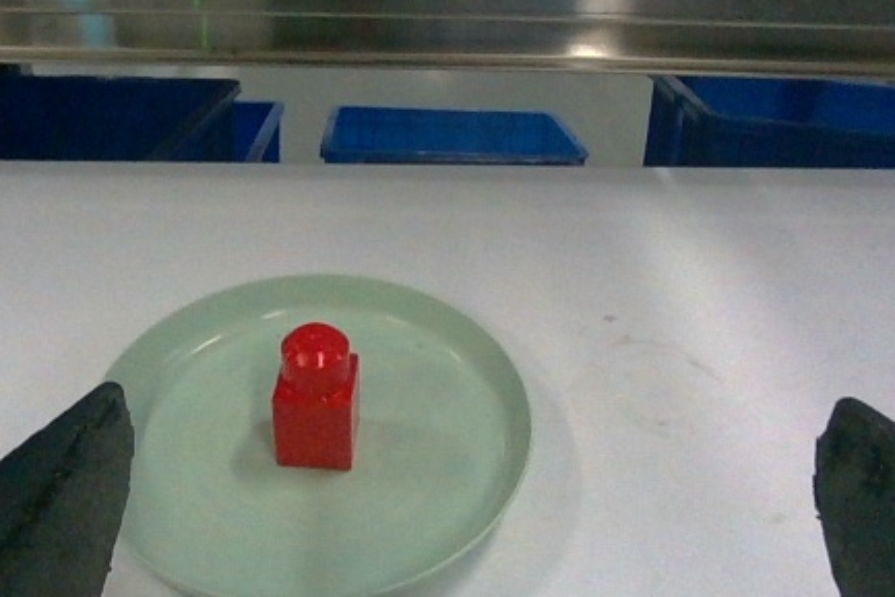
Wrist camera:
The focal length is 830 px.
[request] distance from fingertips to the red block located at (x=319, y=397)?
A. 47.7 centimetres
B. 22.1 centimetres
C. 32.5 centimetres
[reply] B.
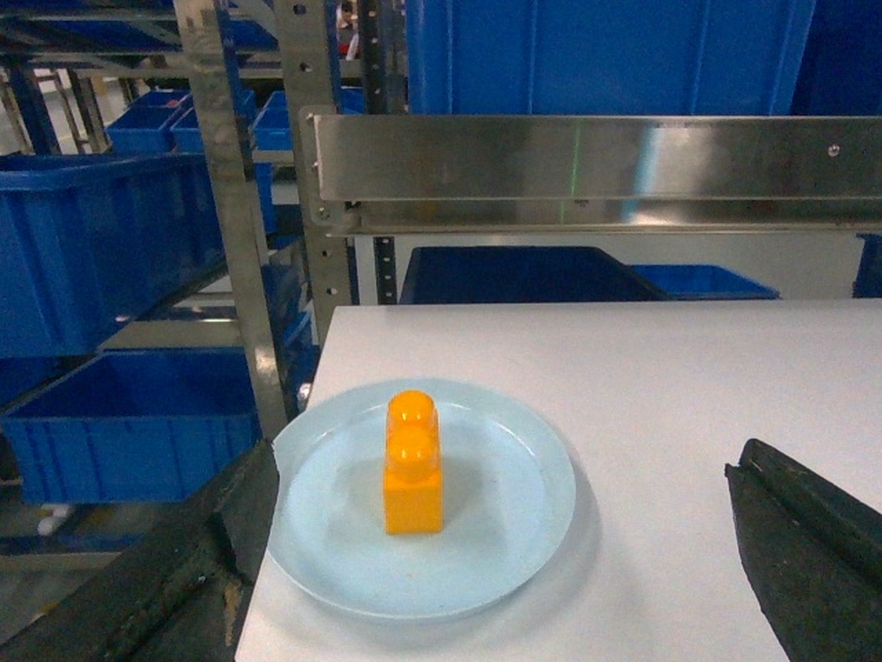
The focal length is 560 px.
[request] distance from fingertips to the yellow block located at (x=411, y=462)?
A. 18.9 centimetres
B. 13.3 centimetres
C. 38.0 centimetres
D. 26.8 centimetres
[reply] A.
